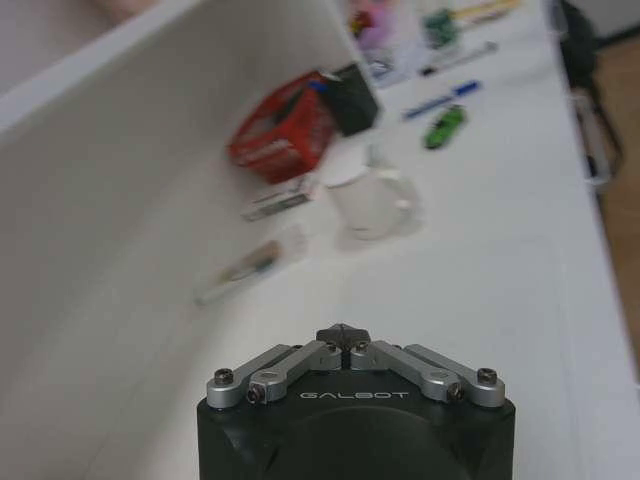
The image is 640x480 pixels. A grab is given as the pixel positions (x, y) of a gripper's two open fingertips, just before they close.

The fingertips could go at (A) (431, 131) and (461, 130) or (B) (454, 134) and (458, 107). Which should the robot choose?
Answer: A

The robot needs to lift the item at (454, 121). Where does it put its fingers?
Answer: [[421, 136], [471, 128]]

